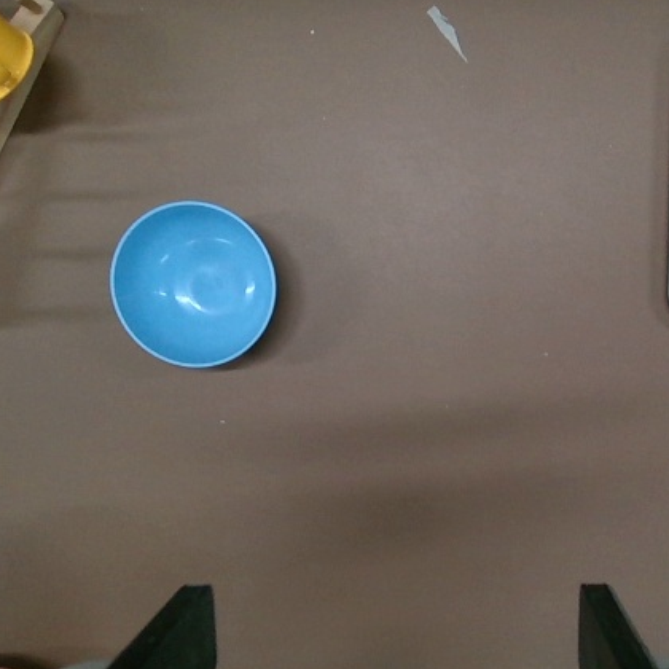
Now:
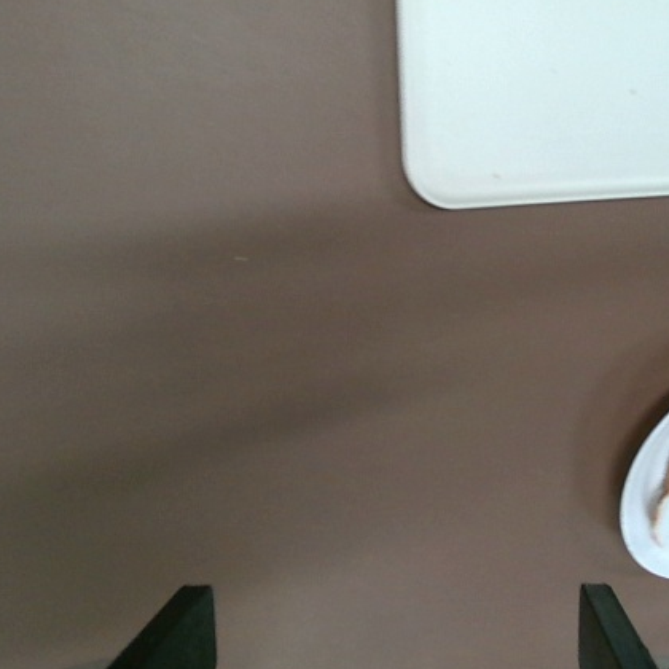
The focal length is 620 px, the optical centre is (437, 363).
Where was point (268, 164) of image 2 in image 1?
[572, 291]
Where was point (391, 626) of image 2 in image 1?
out of view
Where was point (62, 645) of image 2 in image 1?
[372, 635]
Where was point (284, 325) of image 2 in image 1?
[568, 405]
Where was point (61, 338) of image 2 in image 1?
[422, 397]
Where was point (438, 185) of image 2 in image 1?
out of view
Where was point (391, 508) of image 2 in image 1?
[633, 571]
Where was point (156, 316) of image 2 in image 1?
[484, 389]
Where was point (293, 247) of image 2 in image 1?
[582, 349]
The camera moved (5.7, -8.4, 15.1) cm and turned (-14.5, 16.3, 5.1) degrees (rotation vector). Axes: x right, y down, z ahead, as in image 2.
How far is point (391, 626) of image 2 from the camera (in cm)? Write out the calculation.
Match in image 1: out of view, so can't triangulate
Estimated depth ≈ 53.7 cm
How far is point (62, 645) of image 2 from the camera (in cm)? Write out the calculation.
Match in image 1: (372, 635)
Lens distortion: small
Without the rotation = (372, 635) rotated by (14.5, -16.3, -5.1) degrees = (213, 486)
Shift in y = 486 − 645 = -159 px
Pixels from centre = 486 − 363 = 123 px
Depth = (focal length × move down − pixels from centre × move ahead) ÷ shift = (620 × (-8.4) − 123 × 15.1) ÷ (-159) = (-5208 − 1857.3) ÷ (-159) = -7065.3 ÷ (-159) = 44.4 cm
